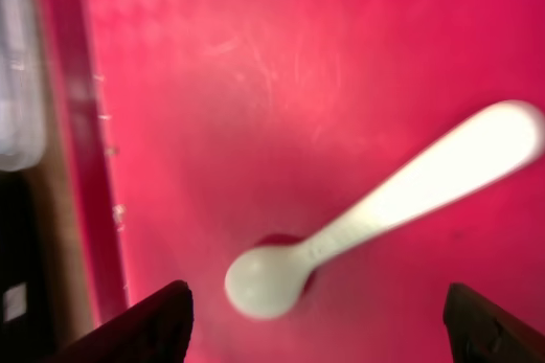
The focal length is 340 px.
The TCP must translate sideways to align with the spoon, by 1.0 inches right.
Along the gripper's pointing direction, the spoon lies ahead of the fingertips by 1.8 inches.
